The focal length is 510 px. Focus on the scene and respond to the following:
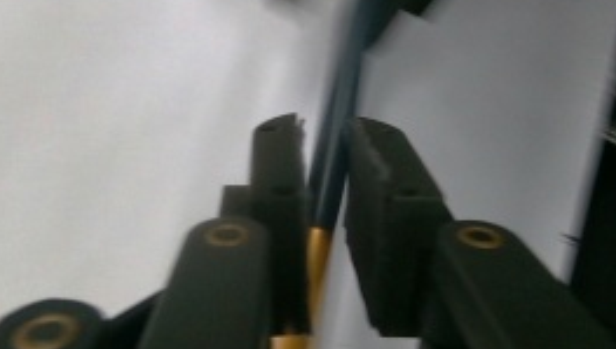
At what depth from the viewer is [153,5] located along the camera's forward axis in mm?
163

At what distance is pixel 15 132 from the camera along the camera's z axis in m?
0.15

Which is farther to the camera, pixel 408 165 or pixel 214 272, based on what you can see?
pixel 408 165

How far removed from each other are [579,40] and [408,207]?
0.442 feet

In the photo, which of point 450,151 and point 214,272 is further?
point 450,151

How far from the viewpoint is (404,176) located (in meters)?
0.09

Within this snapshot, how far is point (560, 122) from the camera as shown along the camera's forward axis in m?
0.17

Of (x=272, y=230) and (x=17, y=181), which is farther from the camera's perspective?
(x=17, y=181)

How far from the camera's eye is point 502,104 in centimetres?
17.1

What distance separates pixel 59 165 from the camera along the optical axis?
147 millimetres

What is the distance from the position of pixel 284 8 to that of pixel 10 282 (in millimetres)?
117

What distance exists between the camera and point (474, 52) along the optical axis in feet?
0.57

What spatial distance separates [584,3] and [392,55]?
0.245 ft

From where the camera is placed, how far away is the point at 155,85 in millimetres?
157

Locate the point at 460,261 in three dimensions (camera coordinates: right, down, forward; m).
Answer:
(0.022, 0.013, 0.073)

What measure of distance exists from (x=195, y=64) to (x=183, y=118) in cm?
1.8

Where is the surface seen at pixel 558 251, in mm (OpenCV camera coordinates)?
(79, 25, 161)
